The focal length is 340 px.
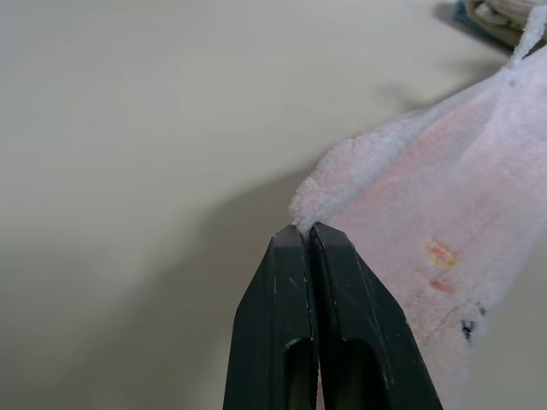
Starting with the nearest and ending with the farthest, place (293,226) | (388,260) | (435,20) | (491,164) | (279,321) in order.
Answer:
(279,321) → (293,226) → (388,260) → (491,164) → (435,20)

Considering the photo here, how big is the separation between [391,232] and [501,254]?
6.3 cm

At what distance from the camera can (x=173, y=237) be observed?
5.51 inches

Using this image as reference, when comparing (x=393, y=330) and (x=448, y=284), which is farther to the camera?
(x=448, y=284)

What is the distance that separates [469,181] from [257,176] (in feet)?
0.375

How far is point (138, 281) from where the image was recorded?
4.86 inches

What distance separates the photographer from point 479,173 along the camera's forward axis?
187mm

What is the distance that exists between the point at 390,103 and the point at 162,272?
217mm

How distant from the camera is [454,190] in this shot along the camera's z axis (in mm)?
173

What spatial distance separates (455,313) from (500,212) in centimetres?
8.0

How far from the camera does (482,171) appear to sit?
0.621ft

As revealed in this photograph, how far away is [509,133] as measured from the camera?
0.211 m

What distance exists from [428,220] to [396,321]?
0.105m

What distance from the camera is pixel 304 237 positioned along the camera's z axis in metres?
0.090

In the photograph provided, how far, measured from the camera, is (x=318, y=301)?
71 mm

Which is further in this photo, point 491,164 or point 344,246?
point 491,164

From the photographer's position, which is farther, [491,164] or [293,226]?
[491,164]

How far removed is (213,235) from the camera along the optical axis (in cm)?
14.4

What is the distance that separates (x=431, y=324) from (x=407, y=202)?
0.055 m

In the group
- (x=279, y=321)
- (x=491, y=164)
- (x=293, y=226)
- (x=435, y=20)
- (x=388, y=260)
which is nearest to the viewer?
(x=279, y=321)

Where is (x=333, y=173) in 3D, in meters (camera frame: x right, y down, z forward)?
(0.021, -0.011, 0.119)

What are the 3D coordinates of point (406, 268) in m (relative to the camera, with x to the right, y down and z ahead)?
(0.054, 0.025, 0.135)

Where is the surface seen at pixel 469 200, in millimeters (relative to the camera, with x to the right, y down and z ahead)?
(102, -3, 174)
